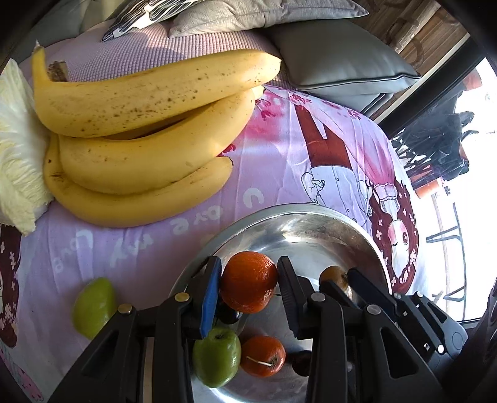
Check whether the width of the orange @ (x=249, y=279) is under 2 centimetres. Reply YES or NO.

NO.

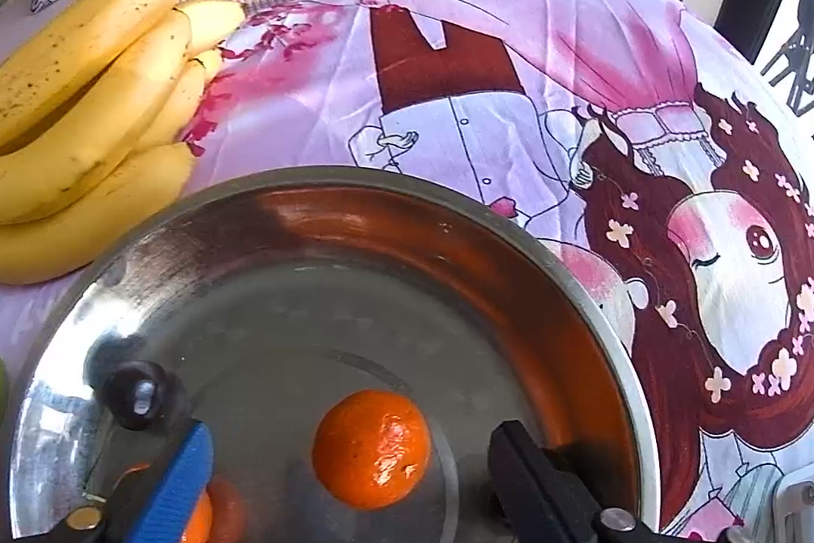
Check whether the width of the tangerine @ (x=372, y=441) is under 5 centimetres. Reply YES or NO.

YES.

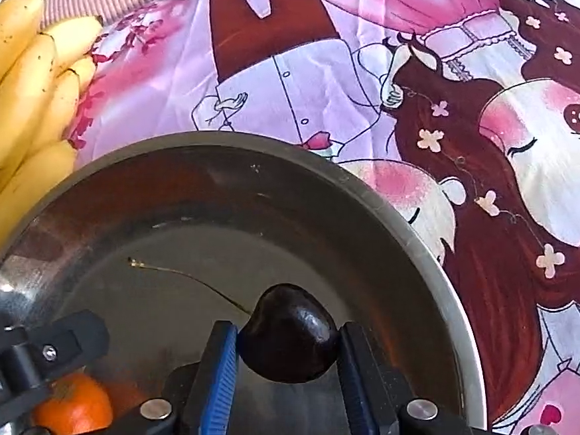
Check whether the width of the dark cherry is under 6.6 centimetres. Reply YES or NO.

YES.

